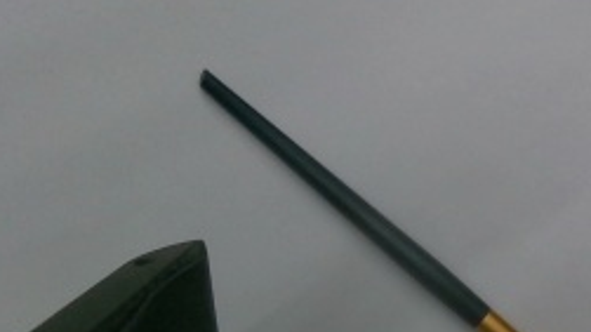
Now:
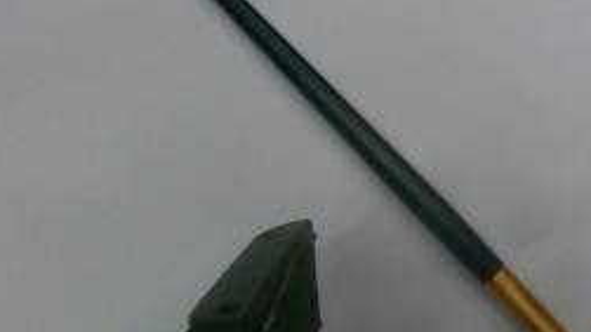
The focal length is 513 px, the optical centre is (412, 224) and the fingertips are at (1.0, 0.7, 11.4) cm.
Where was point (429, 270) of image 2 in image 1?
[415, 315]
